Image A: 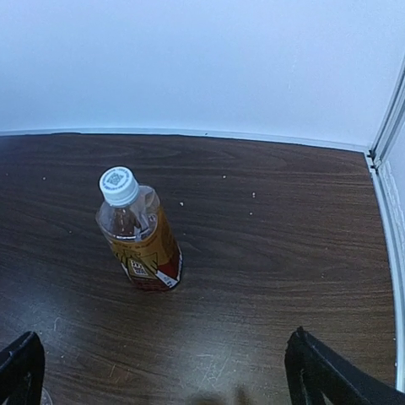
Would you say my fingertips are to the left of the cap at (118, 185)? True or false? False
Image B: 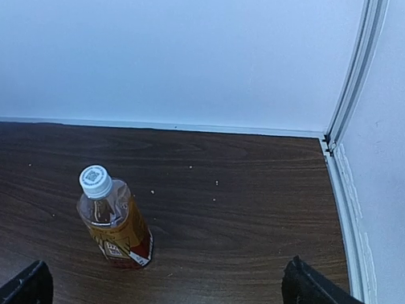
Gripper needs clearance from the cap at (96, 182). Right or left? right
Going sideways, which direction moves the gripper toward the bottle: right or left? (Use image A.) left
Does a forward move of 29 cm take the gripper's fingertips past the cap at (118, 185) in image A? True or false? True
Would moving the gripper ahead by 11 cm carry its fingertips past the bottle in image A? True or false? False
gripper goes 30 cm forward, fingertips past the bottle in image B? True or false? True
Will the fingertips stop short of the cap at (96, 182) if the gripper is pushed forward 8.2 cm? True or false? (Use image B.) True
